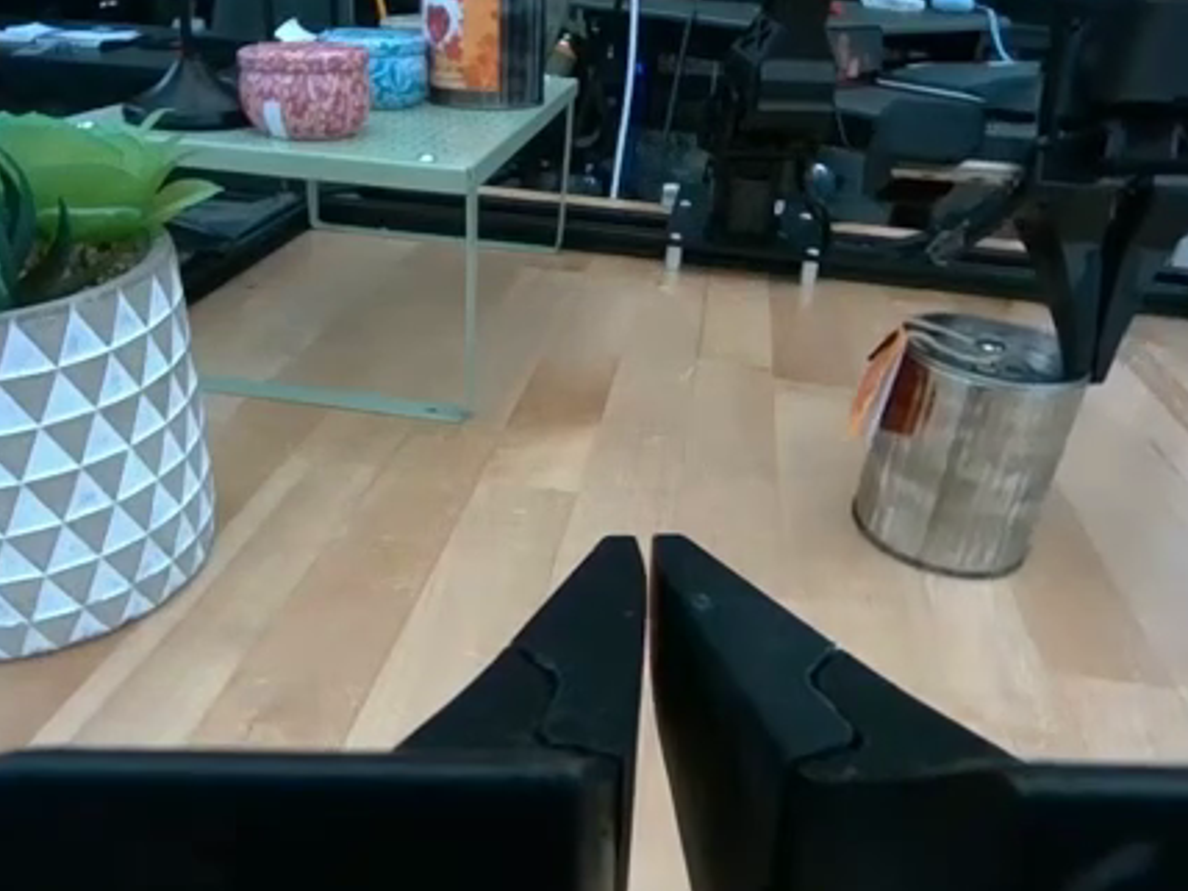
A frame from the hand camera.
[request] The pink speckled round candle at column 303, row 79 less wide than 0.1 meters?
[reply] Yes.
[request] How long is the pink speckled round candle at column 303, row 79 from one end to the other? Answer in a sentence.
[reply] The real-world length of the pink speckled round candle at column 303, row 79 comes to approximately 0.061 meters.
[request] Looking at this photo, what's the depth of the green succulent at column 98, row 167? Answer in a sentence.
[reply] The z-distance from the camera to the green succulent at column 98, row 167 is 0.274 meters.
